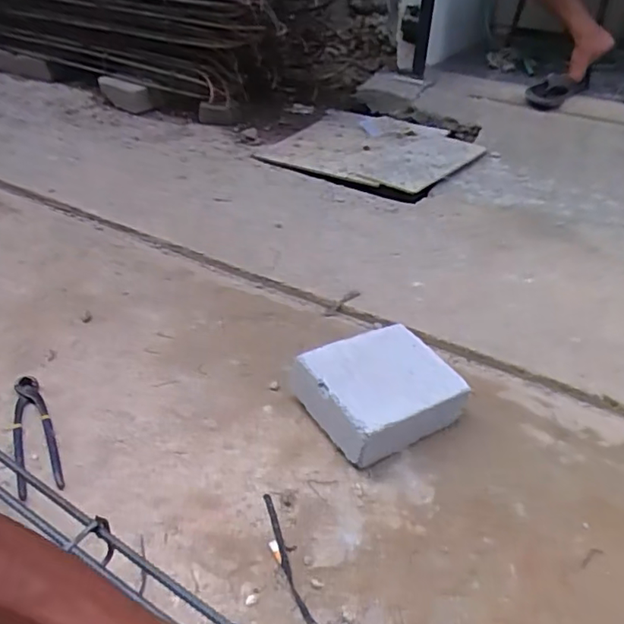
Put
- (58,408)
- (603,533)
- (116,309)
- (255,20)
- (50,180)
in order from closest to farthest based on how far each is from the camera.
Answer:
(603,533), (58,408), (116,309), (50,180), (255,20)

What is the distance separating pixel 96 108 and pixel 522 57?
160.0cm

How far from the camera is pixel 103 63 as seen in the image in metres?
2.206

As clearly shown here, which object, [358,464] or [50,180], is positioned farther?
[50,180]

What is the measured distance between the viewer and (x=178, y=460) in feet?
2.560

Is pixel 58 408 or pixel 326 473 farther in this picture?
pixel 58 408

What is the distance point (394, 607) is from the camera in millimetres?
639

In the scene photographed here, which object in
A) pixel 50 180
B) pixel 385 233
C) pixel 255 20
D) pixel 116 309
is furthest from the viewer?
pixel 255 20

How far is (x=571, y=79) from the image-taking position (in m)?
1.842

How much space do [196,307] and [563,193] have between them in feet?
3.418

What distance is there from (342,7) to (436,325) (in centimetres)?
151.5

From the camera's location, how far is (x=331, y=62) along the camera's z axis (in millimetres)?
2223

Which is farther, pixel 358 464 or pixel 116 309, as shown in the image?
pixel 116 309

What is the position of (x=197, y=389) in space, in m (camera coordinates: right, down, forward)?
(-0.178, 0.120, 0.889)

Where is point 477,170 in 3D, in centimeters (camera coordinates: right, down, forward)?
(46.2, -39.6, 159.4)

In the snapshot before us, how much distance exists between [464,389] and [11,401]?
26.40 inches

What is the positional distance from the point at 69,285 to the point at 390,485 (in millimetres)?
727

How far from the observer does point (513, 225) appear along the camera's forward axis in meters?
1.394

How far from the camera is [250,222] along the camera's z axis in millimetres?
1356

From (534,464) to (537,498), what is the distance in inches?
2.24

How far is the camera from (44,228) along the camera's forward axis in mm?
1315

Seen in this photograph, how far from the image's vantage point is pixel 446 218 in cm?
136.8

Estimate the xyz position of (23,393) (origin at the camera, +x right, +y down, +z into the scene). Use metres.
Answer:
(-0.435, 0.123, 0.858)
